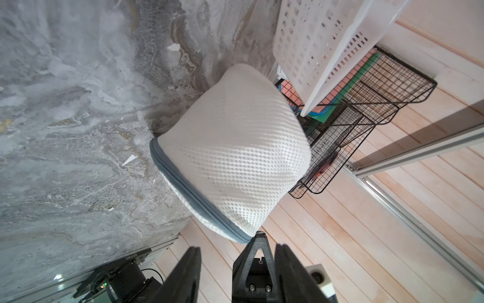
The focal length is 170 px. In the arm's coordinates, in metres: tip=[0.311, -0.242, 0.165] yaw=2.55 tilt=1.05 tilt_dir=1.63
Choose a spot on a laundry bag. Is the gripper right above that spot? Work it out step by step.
Laundry bag: at (232, 156)
Spot straight below the gripper: (96, 90)
Error right in the picture ~ 0.045 m
Error up in the picture ~ -0.041 m
Picture right, in the arm's axes = (cos(yaw), sin(yaw)) = (cos(2.55), sin(2.55)) = (-0.830, 0.558)
Picture up, in the arm's axes = (-sin(yaw), cos(yaw)) = (-0.558, -0.830)
Move = error right * picture right + error up * picture up = 0.045 * (-0.830, 0.558) + (-0.041) * (-0.558, -0.830) = (-0.014, 0.059) m
Goal = tip + move = (0.311, -0.242) + (-0.014, 0.059) = (0.297, -0.183) m
Distance to move = sqrt((-0.014)**2 + 0.059**2) = 0.061 m
Lined up (within 0.02 m)? 0.061 >= 0.02, so no
